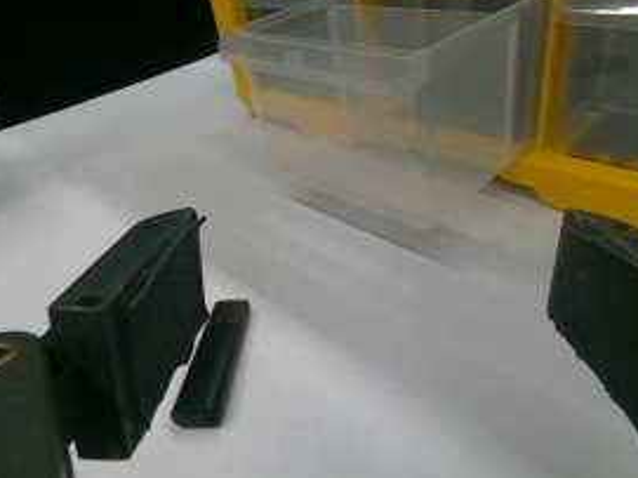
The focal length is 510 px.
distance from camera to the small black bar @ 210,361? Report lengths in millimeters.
200
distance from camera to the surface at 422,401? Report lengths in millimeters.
182
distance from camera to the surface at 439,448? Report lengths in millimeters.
167
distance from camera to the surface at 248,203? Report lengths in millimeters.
315
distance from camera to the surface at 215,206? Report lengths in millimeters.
319
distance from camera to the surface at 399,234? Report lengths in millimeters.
268
